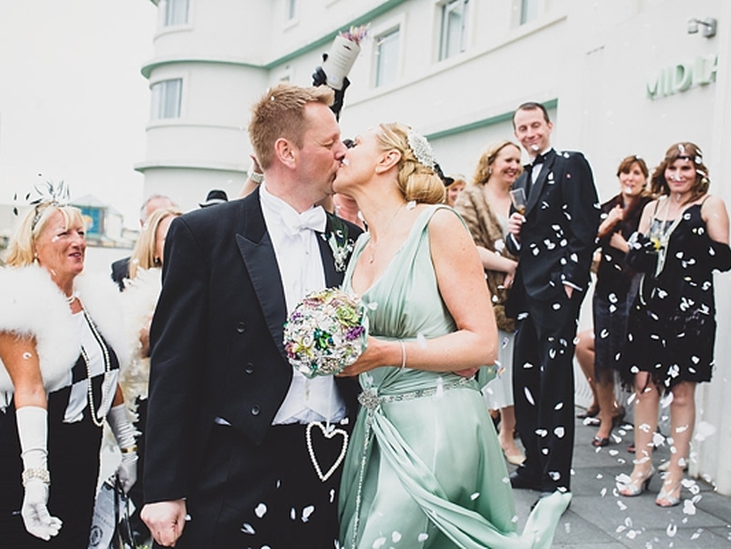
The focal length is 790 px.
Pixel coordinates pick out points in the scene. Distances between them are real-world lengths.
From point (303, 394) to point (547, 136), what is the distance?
3.30m

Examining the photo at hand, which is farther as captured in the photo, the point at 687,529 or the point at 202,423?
the point at 687,529

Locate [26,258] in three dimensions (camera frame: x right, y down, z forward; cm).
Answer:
(-145, -7, 338)

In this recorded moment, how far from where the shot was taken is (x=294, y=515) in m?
2.44

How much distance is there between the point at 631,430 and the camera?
21.9 feet

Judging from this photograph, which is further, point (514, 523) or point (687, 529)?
point (687, 529)

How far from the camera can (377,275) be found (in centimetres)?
259

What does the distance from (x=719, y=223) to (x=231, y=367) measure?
353 centimetres

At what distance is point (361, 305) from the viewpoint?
223cm

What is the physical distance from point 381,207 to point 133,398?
195 centimetres

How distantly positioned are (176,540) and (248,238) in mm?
937

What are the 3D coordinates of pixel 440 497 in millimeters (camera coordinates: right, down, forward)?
(231, 681, 2404)

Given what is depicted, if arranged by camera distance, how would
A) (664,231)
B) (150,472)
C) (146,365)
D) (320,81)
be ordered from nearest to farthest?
(150,472) → (320,81) → (146,365) → (664,231)

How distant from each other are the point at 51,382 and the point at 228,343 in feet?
3.75

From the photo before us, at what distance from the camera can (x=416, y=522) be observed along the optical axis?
2389 millimetres

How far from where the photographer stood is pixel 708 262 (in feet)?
15.6

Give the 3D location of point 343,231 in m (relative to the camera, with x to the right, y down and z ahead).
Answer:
(-0.08, -0.15, 2.82)

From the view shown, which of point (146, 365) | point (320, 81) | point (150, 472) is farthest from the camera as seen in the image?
point (146, 365)

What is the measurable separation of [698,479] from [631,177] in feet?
7.38

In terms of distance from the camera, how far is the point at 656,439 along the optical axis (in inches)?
215

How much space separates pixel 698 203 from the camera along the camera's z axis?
4933 millimetres

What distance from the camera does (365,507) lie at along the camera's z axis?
2.51 m

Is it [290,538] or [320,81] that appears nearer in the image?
[290,538]
